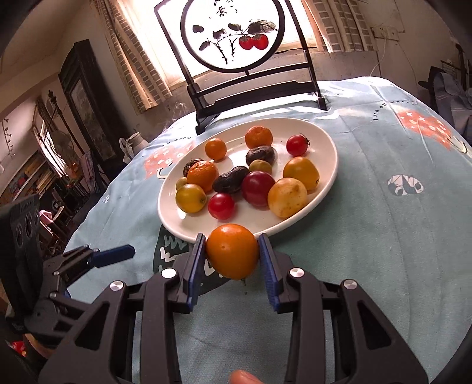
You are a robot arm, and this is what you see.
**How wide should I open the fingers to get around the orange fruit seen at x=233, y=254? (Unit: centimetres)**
Around 3.6 centimetres across.

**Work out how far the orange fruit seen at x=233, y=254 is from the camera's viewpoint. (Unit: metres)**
Roughly 0.105 metres from the viewpoint.

